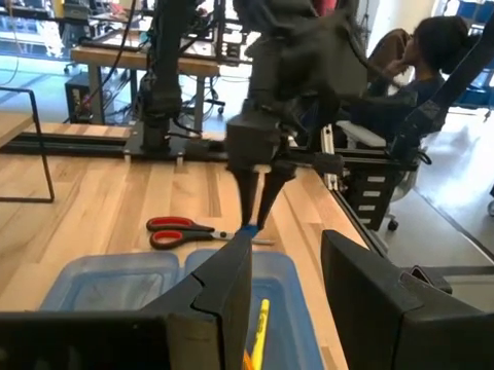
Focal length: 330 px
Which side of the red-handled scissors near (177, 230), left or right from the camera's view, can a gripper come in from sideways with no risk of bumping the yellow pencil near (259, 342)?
Left.
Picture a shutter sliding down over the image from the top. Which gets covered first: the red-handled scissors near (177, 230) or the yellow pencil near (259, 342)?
The red-handled scissors.
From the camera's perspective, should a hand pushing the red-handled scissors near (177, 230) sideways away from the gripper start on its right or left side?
Right.
